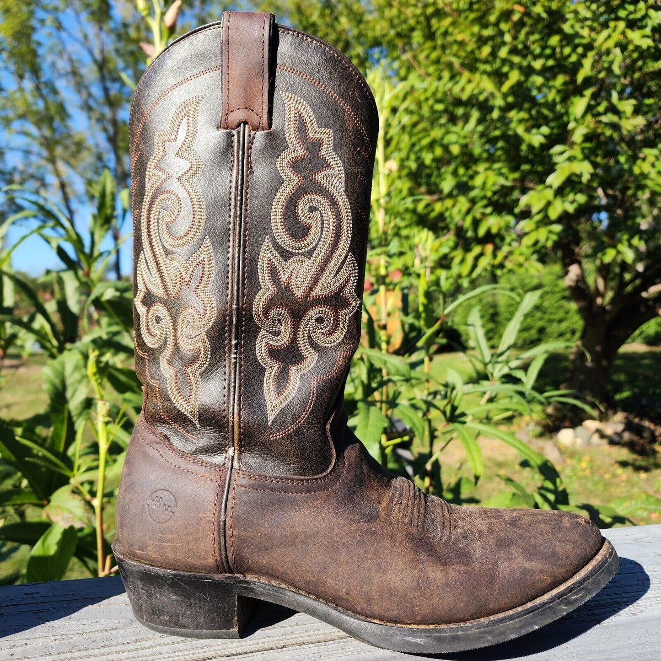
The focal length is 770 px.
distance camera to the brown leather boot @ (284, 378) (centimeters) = 47.5
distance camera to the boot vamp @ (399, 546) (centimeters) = 47.3
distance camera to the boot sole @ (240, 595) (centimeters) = 47.5
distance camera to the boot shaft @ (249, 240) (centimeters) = 46.0
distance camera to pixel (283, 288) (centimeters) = 46.7
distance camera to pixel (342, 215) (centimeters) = 47.4
